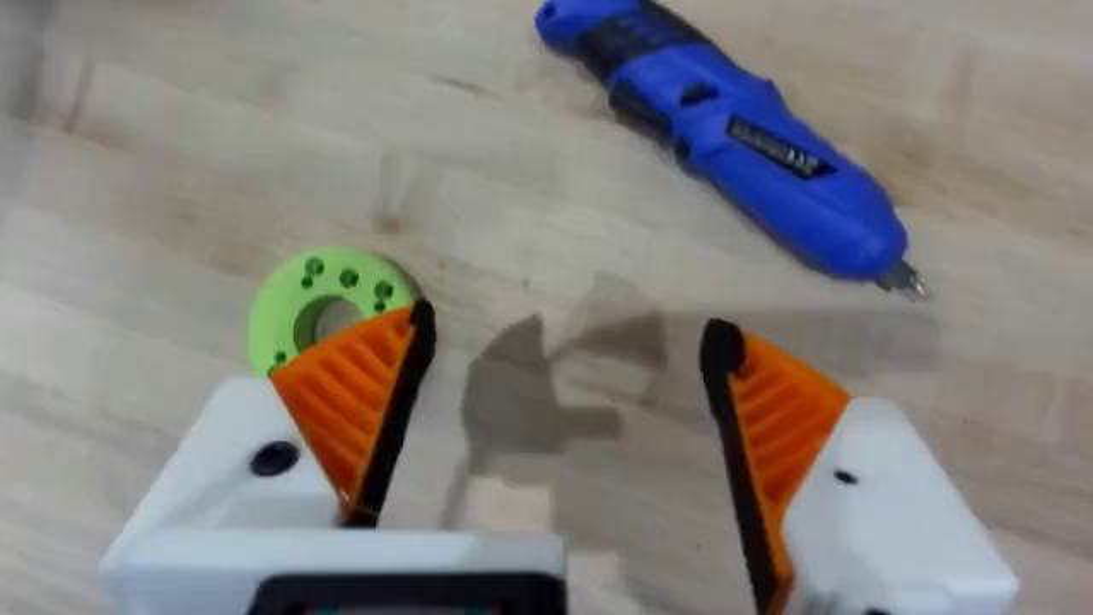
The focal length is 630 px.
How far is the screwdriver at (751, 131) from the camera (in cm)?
27.5
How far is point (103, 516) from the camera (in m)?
0.334
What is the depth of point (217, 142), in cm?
34.5
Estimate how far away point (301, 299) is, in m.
0.311
